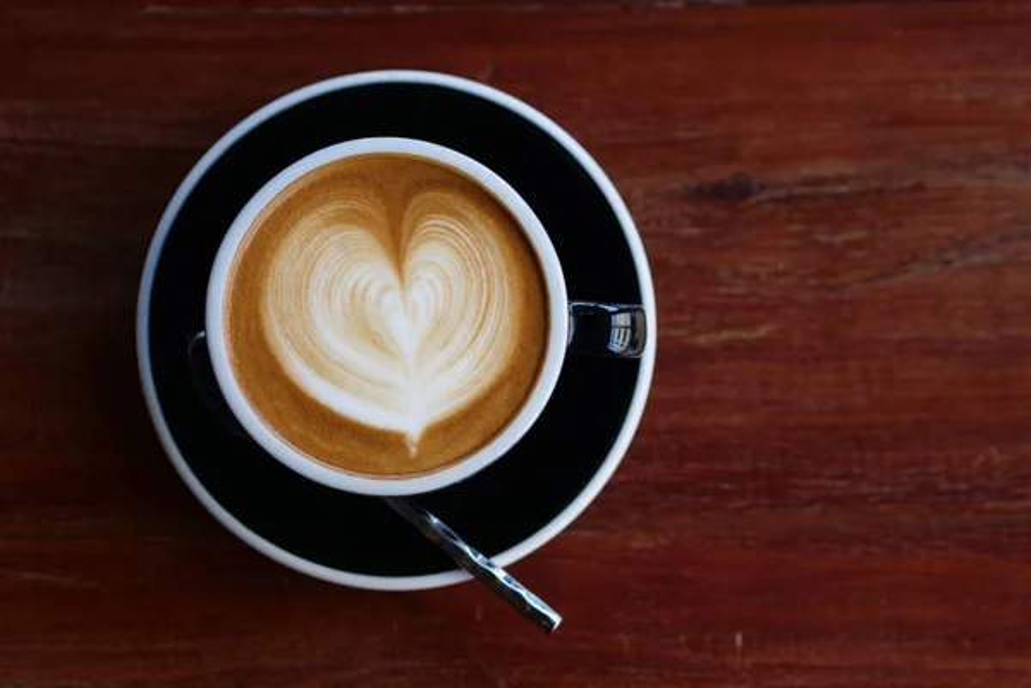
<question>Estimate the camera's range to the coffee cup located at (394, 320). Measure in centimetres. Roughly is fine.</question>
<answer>50 centimetres</answer>
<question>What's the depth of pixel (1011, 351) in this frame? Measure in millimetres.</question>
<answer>566 millimetres</answer>
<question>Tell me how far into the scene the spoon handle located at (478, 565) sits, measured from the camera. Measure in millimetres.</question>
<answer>513 millimetres</answer>
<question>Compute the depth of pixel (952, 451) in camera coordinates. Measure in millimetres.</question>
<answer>563 millimetres</answer>
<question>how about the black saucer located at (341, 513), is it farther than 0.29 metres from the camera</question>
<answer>yes</answer>
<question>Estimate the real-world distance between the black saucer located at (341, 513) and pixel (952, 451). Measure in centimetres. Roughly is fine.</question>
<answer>19 centimetres</answer>
